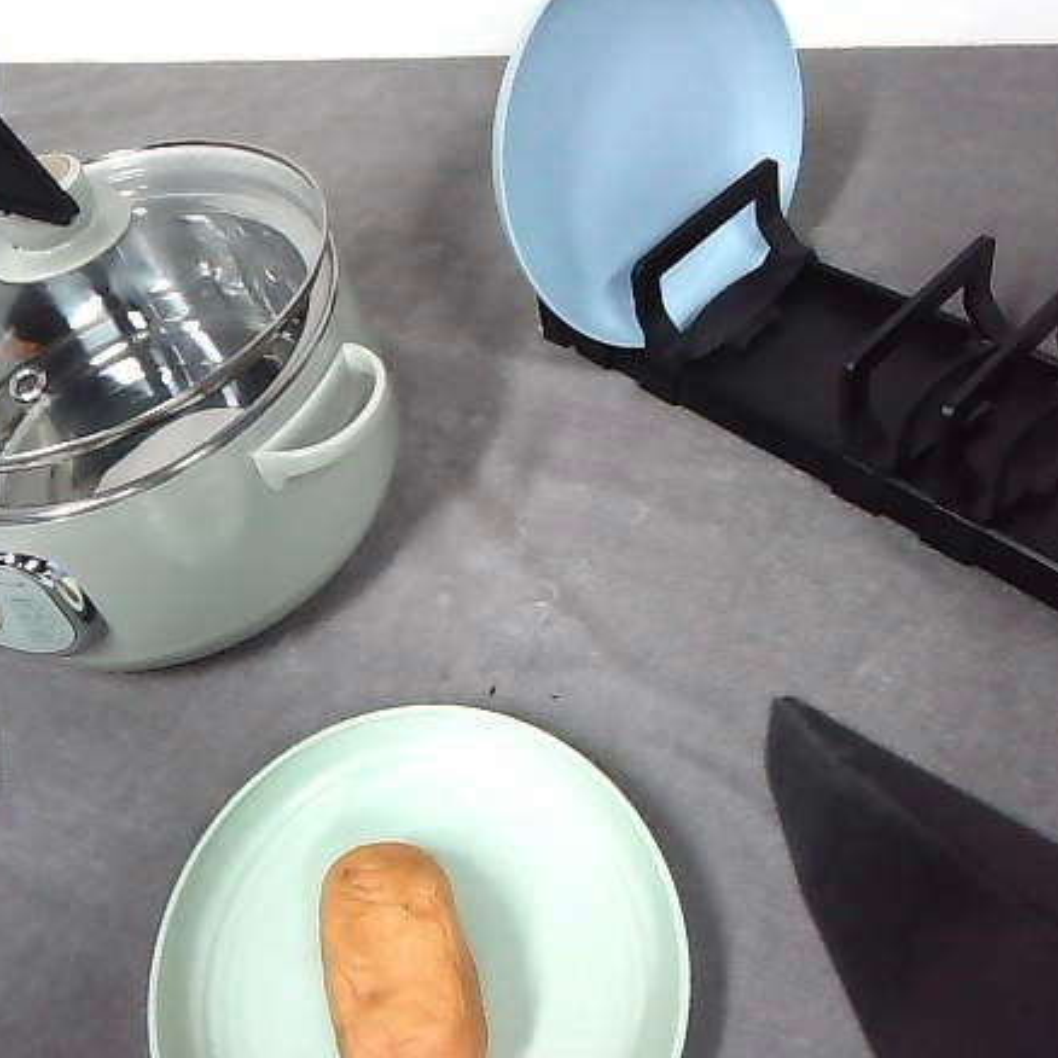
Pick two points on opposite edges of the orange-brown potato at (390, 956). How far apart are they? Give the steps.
Real size ≈ 4.9 cm
Edge pixels: (325, 967), (465, 944)
Size in the image = √((465 − 325)² + (967 − 944)²) = 142 px
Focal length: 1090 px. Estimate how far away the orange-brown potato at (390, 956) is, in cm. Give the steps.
Distance = focal length × real size / size in the image = 1090 × 4.9 / 142 = 37.6 cm
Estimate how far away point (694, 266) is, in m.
0.586
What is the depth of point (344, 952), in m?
0.379
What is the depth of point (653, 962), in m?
0.395
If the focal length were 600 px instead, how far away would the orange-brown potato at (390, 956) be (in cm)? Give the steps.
Distance = focal length × real size / size in the image = 600 × 4.9 / 142 = 20.7 cm
